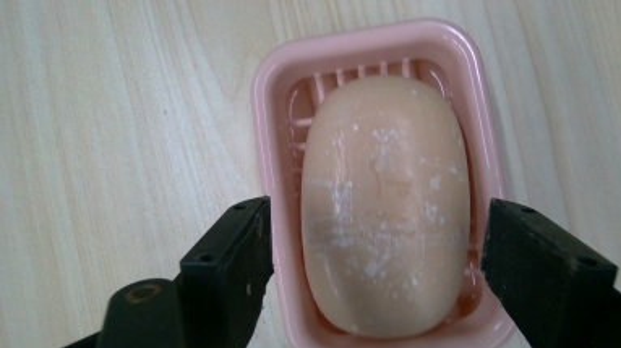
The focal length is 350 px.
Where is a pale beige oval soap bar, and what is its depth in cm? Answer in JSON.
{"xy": [385, 196], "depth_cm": 11.3}
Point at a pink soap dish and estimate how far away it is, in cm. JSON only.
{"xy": [423, 50], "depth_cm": 13.0}
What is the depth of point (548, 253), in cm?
6.8
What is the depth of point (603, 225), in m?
0.153
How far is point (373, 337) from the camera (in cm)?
12.2
